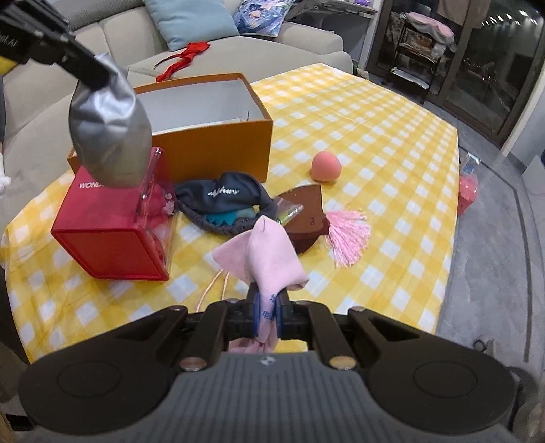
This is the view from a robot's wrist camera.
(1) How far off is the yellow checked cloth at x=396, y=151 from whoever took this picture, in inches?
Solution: 20.5 in
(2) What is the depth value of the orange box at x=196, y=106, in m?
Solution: 0.475 m
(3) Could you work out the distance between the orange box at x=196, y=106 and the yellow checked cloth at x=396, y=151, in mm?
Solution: 457 mm
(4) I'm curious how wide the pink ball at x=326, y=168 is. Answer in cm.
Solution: 5.1 cm
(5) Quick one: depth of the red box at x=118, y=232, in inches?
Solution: 8.3 in
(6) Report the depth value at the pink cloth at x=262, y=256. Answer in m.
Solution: 0.140 m
